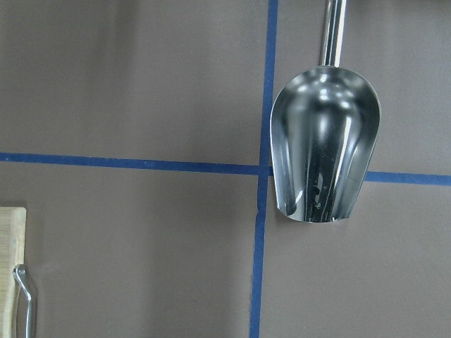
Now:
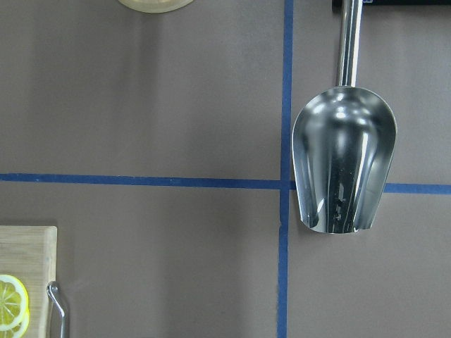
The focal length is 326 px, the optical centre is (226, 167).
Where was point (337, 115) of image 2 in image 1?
[319, 97]
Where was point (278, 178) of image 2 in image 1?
[257, 163]
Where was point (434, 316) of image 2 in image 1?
[413, 311]
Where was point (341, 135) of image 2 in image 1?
[323, 119]
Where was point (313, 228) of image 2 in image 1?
[290, 216]
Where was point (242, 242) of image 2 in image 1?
[217, 229]
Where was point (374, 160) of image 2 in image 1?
[356, 147]
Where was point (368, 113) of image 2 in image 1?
[352, 95]
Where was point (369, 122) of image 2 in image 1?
[353, 106]
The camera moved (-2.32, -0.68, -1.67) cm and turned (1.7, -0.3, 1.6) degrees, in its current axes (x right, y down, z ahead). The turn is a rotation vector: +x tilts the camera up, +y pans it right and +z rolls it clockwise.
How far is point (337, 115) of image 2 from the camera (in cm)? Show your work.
Same point in image 1: (319, 97)
Lens distortion: small
Corrected for the turn = (319, 97) rotated by (-1.7, 0.3, -1.6) degrees = (318, 104)
Disparity in x = 318 - 337 = -19 px
Pixels from centre = 318 - 226 = 92 px
Depth = (focal length × move right - pixels from centre × move ahead) / disparity = (326 × (-2.32) - 92 × (-1.67)) / (-19) = (-756.32 - (-153.64)) / (-19) = -602.68 / (-19) = 31.7 cm
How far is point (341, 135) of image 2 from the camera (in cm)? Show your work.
Same point in image 1: (323, 119)
Lens distortion: small
Corrected for the turn = (323, 119) rotated by (-1.7, 0.3, -1.6) degrees = (323, 126)
Disparity in x = 323 - 341 = -18 px
Pixels from centre = 323 - 226 = 97 px
Depth = (focal length × move right - pixels from centre × move ahead) / disparity = (326 × (-2.32) - 97 × (-1.67)) / (-18) = (-756.32 - (-161.99)) / (-18) = -594.33 / (-18) = 33.0 cm
